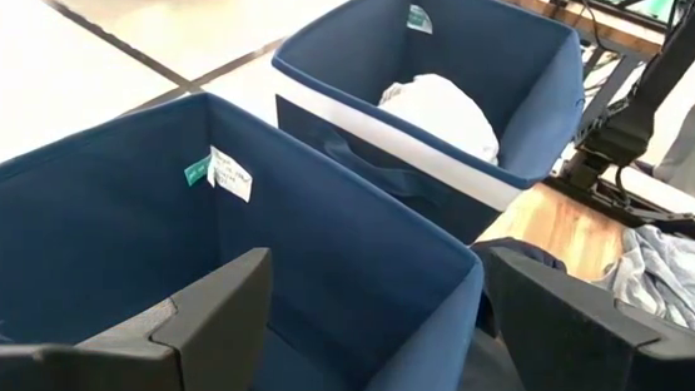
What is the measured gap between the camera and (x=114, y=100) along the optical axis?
77.69 inches

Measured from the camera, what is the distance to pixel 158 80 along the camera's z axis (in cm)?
213.7

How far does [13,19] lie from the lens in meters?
2.306

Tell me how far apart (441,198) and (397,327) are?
12.5 cm

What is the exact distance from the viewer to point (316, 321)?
0.396 m

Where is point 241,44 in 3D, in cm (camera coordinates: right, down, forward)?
(-66.7, -94.4, 253.1)

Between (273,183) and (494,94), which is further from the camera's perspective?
(494,94)

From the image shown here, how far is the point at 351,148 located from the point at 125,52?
248.8 centimetres

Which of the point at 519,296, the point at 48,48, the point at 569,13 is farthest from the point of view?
the point at 48,48

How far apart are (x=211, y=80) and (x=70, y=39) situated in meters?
0.854

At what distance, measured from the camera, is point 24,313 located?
0.969ft

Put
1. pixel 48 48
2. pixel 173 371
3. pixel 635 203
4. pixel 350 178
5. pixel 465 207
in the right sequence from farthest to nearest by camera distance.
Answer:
pixel 48 48
pixel 635 203
pixel 465 207
pixel 350 178
pixel 173 371

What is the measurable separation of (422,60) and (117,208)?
22.07 inches

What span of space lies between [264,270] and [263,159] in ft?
0.787

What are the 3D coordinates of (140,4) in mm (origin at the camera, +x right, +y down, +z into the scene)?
(-1384, -1278, 2690)

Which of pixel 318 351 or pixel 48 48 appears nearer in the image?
pixel 318 351

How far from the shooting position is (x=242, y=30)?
8.726ft

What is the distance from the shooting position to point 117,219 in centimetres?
32.2

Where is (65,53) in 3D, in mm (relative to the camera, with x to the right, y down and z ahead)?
(-1529, -770, 2173)

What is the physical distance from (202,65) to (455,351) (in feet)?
7.898

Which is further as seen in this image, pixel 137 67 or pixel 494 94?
pixel 137 67

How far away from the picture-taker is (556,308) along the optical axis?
0.075 meters

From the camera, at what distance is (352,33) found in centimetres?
52.5
